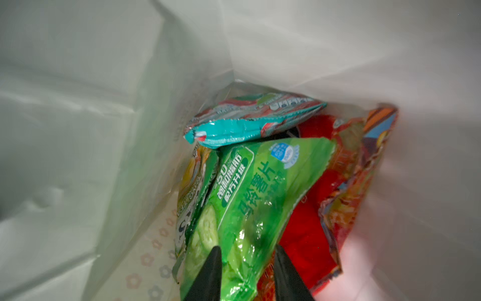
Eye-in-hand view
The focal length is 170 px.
Suppose the paper bag at 78,117 gets bumped leftward in the photo. Does that move it toward the centre? Answer: No
Stitching this image onto the right end of a panorama, would the paper bag at 78,117 sit nearer the stitch line than the far edge? Answer: Yes
